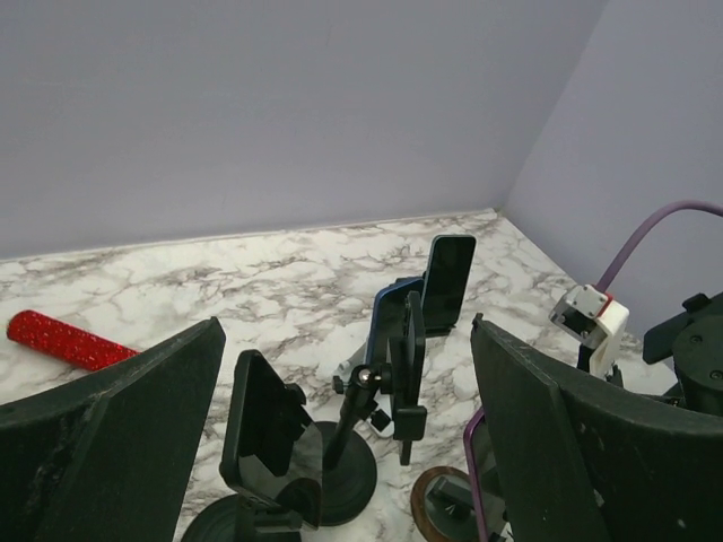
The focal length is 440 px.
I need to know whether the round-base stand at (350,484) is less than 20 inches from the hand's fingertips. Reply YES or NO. YES.
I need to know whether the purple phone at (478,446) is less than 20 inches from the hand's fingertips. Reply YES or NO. YES.
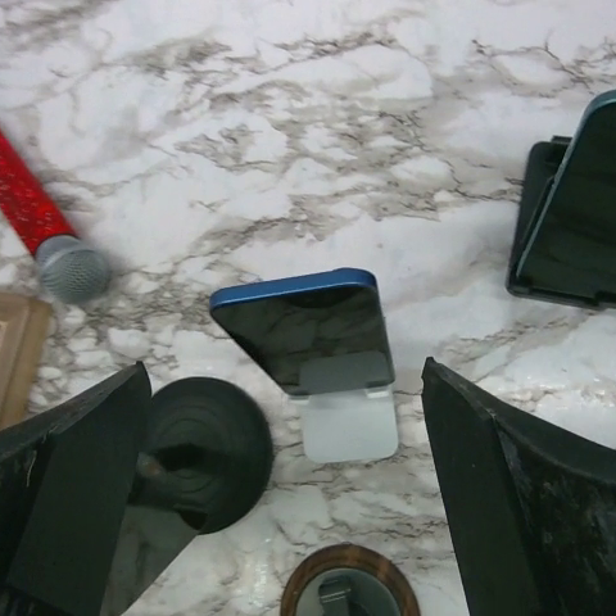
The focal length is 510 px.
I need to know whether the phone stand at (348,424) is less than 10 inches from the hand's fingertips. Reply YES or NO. YES.
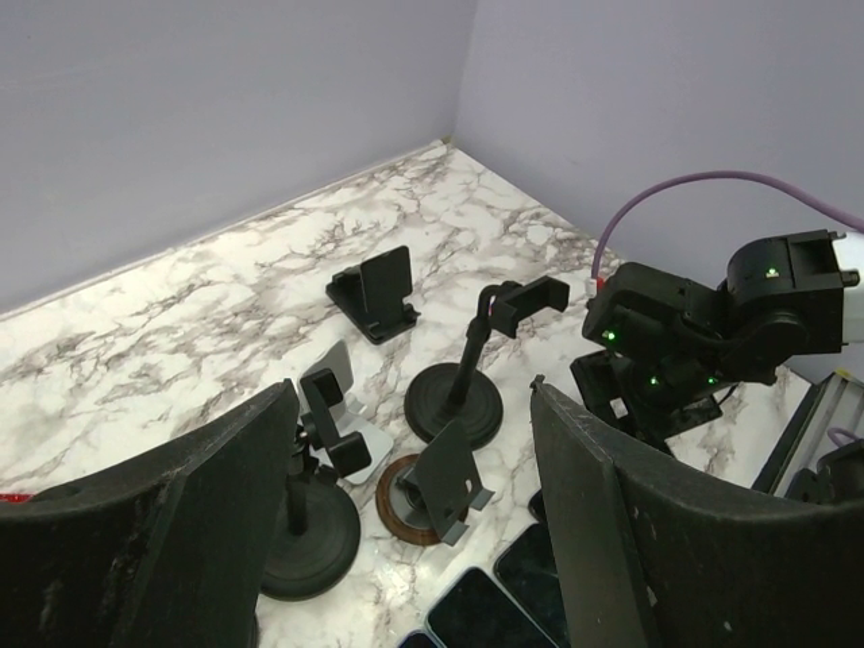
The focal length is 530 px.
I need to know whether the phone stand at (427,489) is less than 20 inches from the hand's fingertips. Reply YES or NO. YES.
